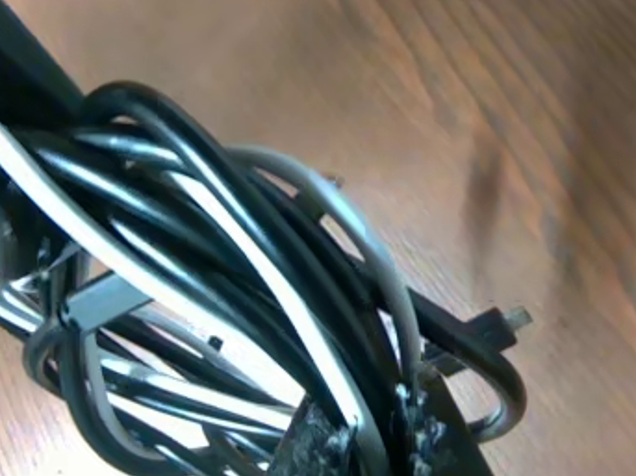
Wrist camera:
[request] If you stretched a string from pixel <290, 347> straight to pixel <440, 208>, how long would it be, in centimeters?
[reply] 23.1 cm or so.
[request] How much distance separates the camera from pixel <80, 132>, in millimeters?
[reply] 95 mm.
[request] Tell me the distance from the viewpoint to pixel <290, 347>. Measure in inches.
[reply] About 3.6 in.
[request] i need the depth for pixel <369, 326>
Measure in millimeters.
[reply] Maybe 93 mm.
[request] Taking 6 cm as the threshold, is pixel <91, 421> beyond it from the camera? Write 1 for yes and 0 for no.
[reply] 1
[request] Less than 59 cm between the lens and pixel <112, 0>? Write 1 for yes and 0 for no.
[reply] 1
